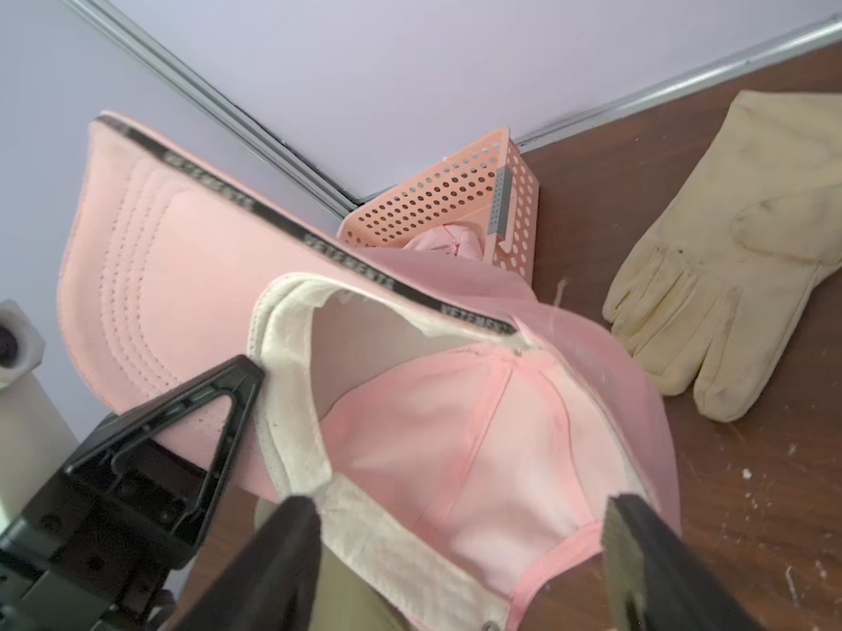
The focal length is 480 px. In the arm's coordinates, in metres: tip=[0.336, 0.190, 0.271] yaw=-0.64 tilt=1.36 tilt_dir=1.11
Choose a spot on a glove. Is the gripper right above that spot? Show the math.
Glove: at (765, 233)
Where the gripper would land: below the picture
Offset right in the picture ≈ 0.095 m
Offset up in the picture ≈ 0.215 m
Picture right, in the arm's axes = (cos(yaw), sin(yaw)) = (cos(-0.64), sin(-0.64)) = (0.802, -0.597)
Picture up, in the arm's axes = (-sin(yaw), cos(yaw)) = (0.597, 0.802)
Move = offset right × picture right + offset up × picture up = 0.095 × (0.802, -0.597) + 0.215 × (0.597, 0.802) = (0.205, 0.116) m
Target = tip + move = (0.336, 0.190) + (0.205, 0.116) = (0.541, 0.306) m
Distance to move = √(0.205² + 0.116²) = 0.236 m
Lined up (within 0.02 m)? 0.236 ≥ 0.02, so no
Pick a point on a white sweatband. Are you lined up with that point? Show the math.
White sweatband: at (296, 409)
Where the gripper would land: below the picture
Offset right in the picture ≈ -0.114 m
Offset up in the picture ≈ 0.080 m
Picture right, in the arm's axes = (cos(yaw), sin(yaw)) = (cos(-0.64), sin(-0.64)) = (0.802, -0.597)
Picture up, in the arm's axes = (-sin(yaw), cos(yaw)) = (0.597, 0.802)
Move = offset right × picture right + offset up × picture up = -0.114 × (0.802, -0.597) + 0.080 × (0.597, 0.802) = (-0.044, 0.132) m
Target = tip + move = (0.336, 0.190) + (-0.044, 0.132) = (0.292, 0.322) m
Distance to move = √((-0.044)² + 0.132²) = 0.139 m
Lined up (within 0.02 m)? 0.139 ≥ 0.02, so no
